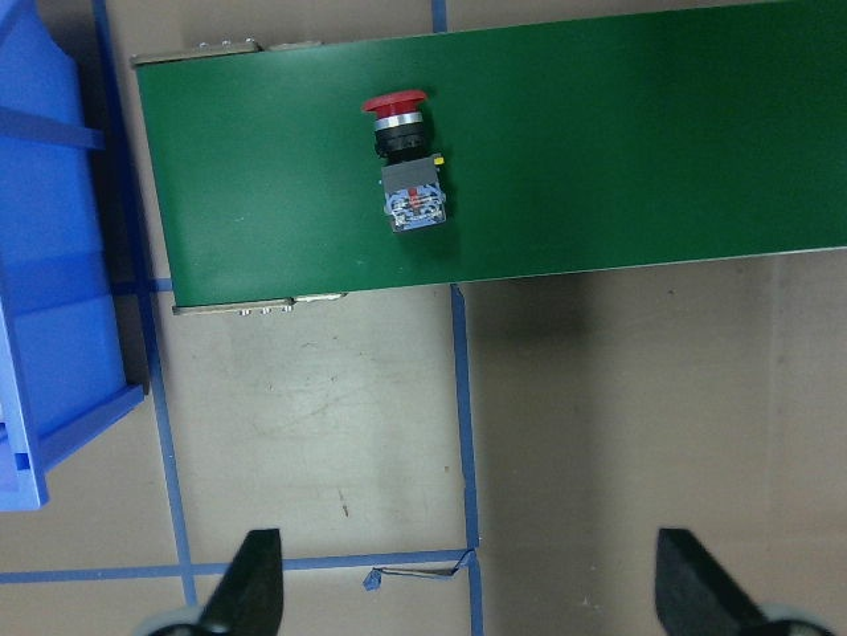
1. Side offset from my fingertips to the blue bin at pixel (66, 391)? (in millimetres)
My estimate is 247 millimetres to the left.
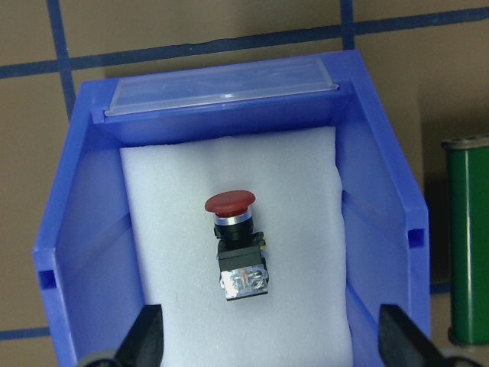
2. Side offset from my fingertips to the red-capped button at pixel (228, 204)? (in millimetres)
My estimate is 26 millimetres to the left.
